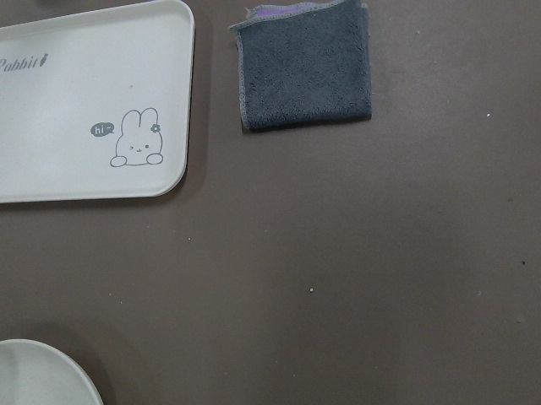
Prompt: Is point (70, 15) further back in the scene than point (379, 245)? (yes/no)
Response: Yes.

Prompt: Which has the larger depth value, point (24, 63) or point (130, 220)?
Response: Point (24, 63).

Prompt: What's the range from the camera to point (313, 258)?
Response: 340 millimetres.

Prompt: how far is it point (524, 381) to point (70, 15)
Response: 579 millimetres.

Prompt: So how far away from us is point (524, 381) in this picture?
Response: 284 millimetres.

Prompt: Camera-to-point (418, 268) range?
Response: 319 millimetres.

